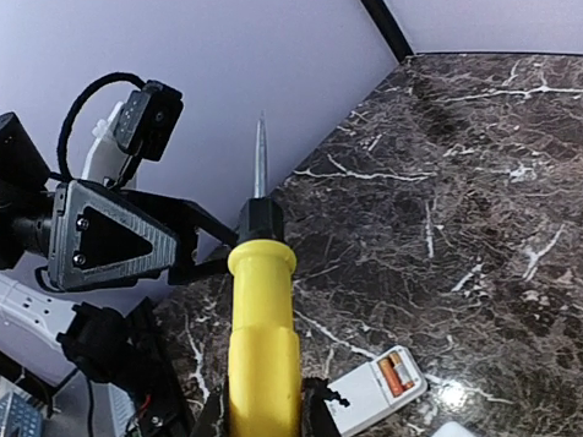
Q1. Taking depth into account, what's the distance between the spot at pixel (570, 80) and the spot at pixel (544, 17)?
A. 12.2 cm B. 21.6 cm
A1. A. 12.2 cm

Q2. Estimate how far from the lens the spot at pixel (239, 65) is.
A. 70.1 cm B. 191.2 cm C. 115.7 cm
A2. A. 70.1 cm

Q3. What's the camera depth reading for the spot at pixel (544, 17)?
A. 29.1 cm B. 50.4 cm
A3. B. 50.4 cm

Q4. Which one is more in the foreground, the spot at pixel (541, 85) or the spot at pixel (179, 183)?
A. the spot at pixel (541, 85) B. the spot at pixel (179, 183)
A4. A. the spot at pixel (541, 85)

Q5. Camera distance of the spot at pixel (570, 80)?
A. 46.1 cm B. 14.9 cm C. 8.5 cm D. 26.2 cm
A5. A. 46.1 cm

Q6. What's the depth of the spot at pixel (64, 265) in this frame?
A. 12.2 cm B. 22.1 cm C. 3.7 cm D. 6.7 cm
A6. B. 22.1 cm

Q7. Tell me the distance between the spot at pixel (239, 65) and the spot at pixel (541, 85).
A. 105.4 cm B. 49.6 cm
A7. B. 49.6 cm

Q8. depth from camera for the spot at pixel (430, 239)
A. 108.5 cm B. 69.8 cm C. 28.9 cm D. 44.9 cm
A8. D. 44.9 cm

